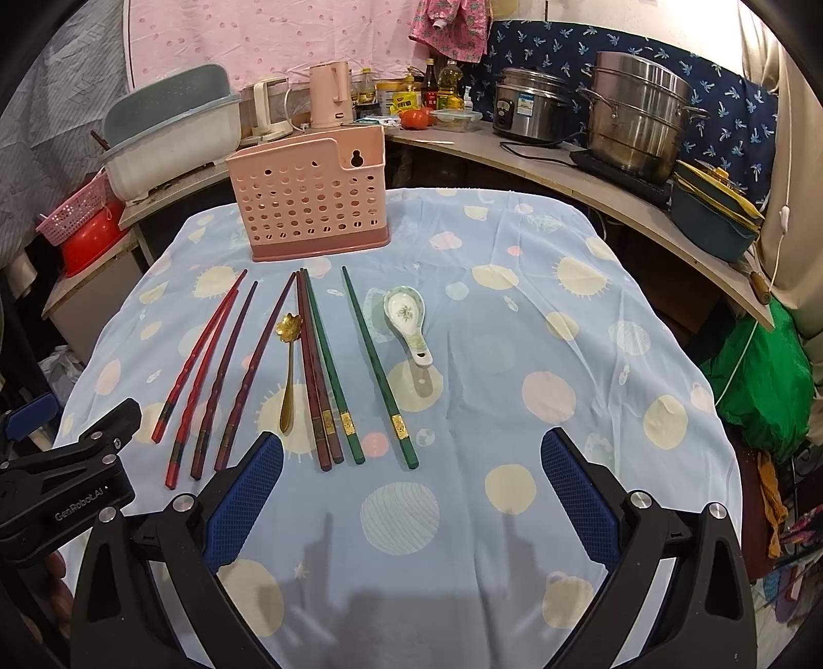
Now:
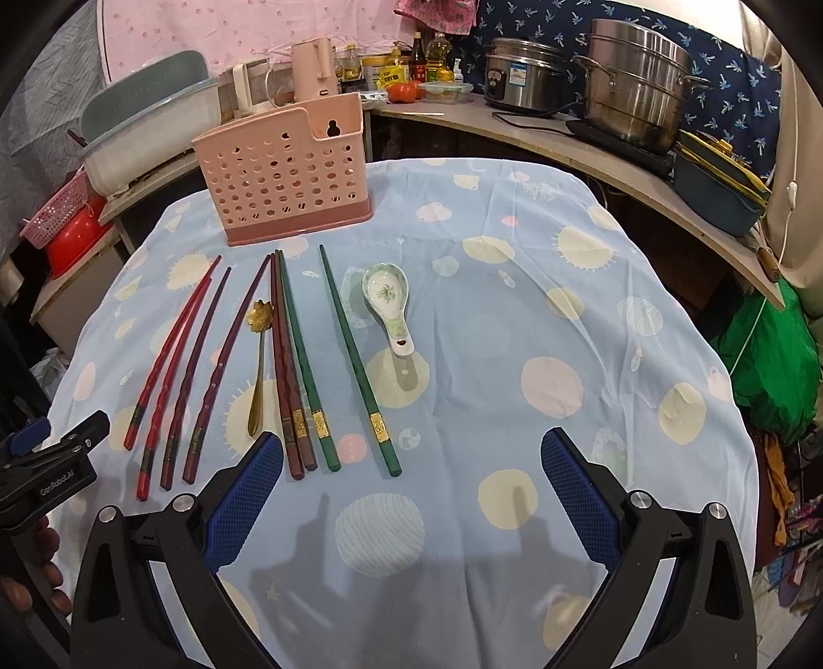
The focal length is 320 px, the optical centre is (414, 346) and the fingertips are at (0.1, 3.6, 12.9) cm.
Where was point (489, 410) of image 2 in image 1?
[497, 416]
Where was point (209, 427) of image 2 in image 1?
[241, 424]
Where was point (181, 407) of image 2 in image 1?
[212, 405]
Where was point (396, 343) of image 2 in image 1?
[416, 355]
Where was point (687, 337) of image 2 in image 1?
[673, 356]
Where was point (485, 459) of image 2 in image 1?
[493, 456]
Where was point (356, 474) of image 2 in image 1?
[378, 466]
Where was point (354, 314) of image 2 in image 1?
[375, 330]
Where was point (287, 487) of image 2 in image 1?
[316, 477]
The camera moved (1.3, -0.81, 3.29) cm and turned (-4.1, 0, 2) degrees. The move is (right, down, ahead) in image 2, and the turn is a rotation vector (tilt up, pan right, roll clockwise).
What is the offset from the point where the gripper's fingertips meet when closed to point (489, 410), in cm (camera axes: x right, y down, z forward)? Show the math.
Same point in image 1: (497, 416)
Lens distortion: small
With the camera's turn undone = (497, 416) rotated by (4.1, 0, -2) degrees = (498, 389)
Shift in y = 389 - 410 = -21 px
Pixels from centre = 389 - 346 = 43 px
Depth = (focal length × move down - pixels from centre × move ahead) / shift = (320 × (-0.81) - 43 × 3.29) / (-21) = (-259.2 - 141.47) / (-21) = -400.67 / (-21) = 19.1 cm
Right of the camera ≈ 4.7 cm
Down from the camera ≈ 3.9 cm
From the fingertips = (right, down, depth) - fingertips = (4.7, 3.9, 19.1) - (0.1, 3.6, 12.9) = (4.6, 0.3, 6.2) cm
Between the fingers? no
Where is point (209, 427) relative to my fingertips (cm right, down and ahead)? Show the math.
Same point in image 1: (241, 424)
Lens distortion: too large to triangulate
Depth ≈ 18.6 cm
Right of the camera ≈ -14.4 cm
Down from the camera ≈ 5.7 cm
From the fingertips = (right, down, depth) - fingertips = (-14.4, 5.7, 18.6) - (0.1, 3.6, 12.9) = (-14.5, 2.1, 5.7) cm
Between the fingers? no
